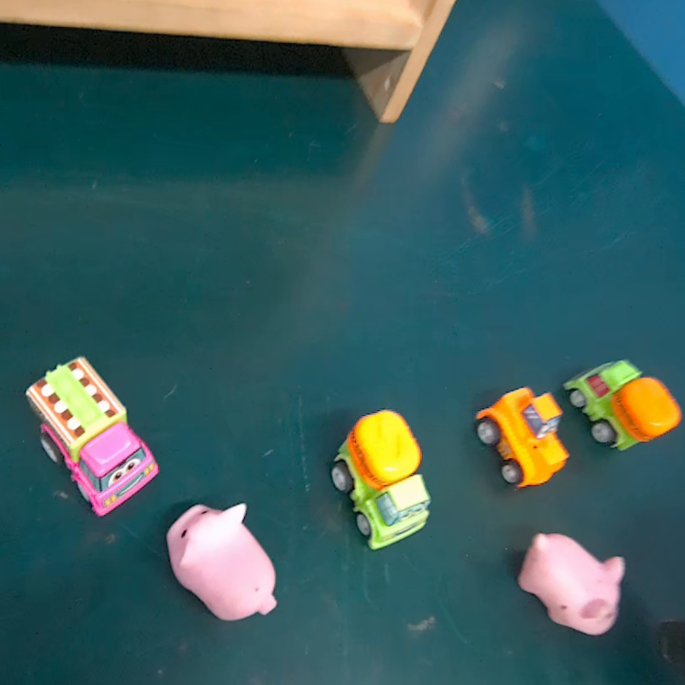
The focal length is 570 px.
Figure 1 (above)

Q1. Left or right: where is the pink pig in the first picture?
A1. left

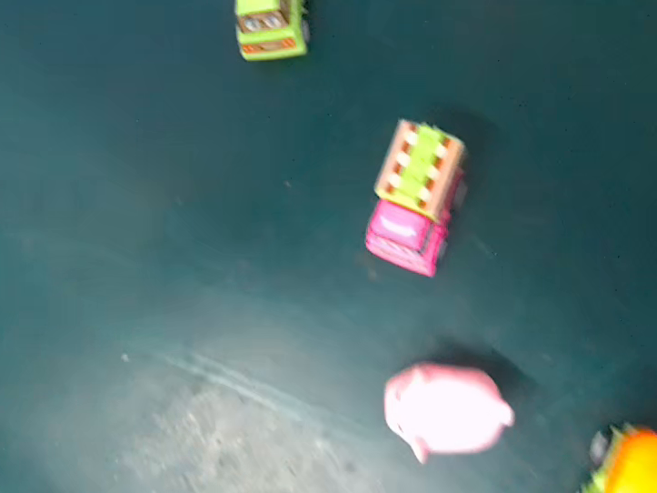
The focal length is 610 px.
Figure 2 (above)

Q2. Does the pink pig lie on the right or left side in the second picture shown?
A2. right

